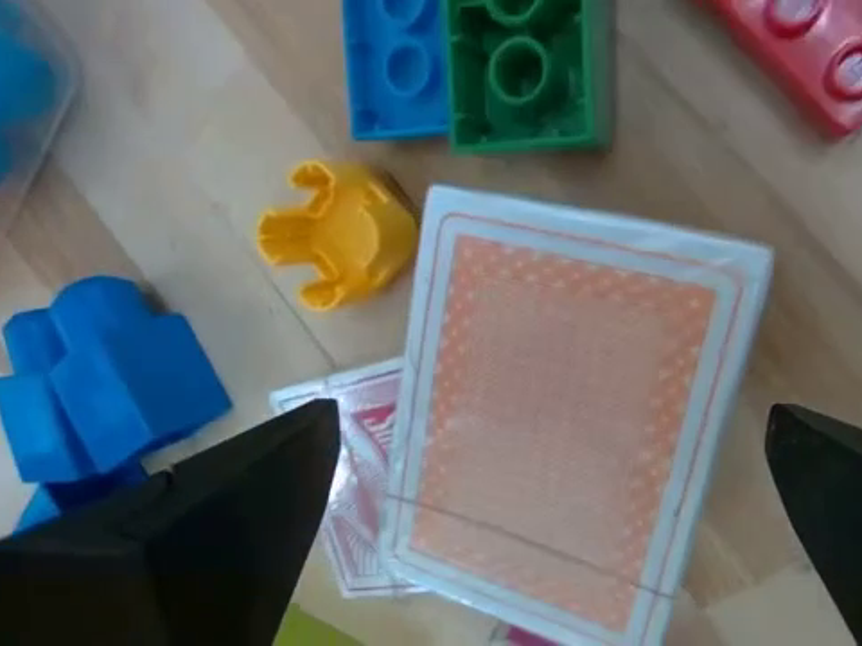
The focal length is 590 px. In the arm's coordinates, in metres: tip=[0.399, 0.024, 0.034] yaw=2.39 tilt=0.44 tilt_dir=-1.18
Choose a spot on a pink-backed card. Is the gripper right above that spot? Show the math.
Pink-backed card: at (554, 395)
Spot straight below the gripper: (567, 413)
Gap right in the picture ≈ -0.003 m
Gap up in the picture ≈ 0.003 m
Picture right, in the arm's axes = (cos(yaw), sin(yaw)) = (cos(2.39), sin(2.39)) = (-0.731, 0.683)
Picture up, in the arm's axes = (-sin(yaw), cos(yaw)) = (-0.683, -0.731)
Move = gap right × picture right + gap up × picture up = -0.003 × (-0.731, 0.683) + 0.003 × (-0.683, -0.731) = (0.000, -0.004) m
Goal = tip + move = (0.399, 0.024) + (0.000, -0.004) = (0.399, 0.020) m
Length of the move = √(0.000² + (-0.004)²) = 0.004 m
Lined up (within 0.02 m)? 0.004 < 0.02, so yes
